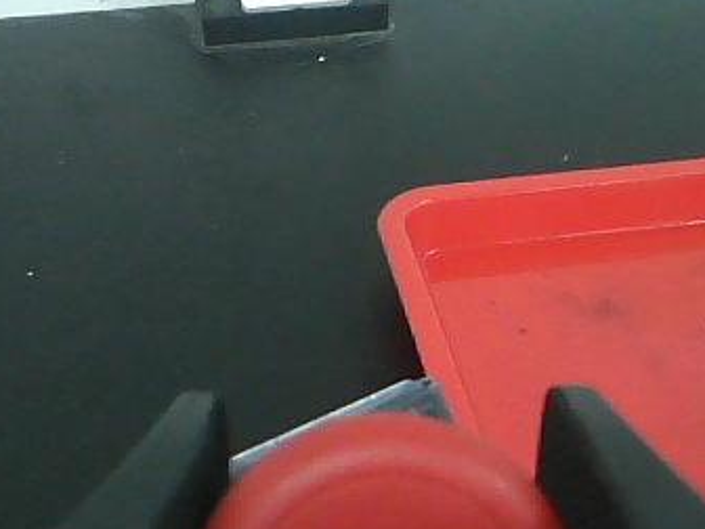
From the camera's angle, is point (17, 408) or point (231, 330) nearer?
point (17, 408)

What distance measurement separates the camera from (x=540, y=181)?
22.59 inches

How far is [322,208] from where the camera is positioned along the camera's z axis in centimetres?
61.4

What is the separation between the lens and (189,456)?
103 mm

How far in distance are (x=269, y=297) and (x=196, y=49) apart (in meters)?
0.316

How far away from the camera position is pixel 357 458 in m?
0.099

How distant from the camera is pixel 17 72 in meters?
0.765

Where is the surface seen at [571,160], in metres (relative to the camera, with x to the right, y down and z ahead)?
(0.140, -0.066, 0.655)

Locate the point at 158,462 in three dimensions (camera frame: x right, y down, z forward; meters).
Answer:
(-0.019, 0.019, 0.102)

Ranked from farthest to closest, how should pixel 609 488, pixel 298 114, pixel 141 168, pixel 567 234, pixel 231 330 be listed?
pixel 298 114 > pixel 141 168 > pixel 567 234 > pixel 231 330 > pixel 609 488

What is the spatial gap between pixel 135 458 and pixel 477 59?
699 mm

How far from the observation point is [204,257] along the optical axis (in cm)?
57.7

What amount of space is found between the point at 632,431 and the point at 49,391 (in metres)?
0.426

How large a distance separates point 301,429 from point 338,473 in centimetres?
35.6

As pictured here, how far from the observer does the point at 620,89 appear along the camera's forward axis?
28.77 inches

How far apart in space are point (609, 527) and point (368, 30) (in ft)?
2.451

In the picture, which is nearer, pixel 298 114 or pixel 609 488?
pixel 609 488

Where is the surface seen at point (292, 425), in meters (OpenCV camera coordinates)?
(-0.026, 0.072, 0.475)

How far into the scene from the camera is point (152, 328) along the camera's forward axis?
1.744 feet

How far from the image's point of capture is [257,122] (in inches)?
27.59

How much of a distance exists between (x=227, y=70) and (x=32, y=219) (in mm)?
212

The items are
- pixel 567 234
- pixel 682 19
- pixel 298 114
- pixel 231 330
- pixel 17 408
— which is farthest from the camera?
pixel 682 19

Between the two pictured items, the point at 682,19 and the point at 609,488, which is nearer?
the point at 609,488
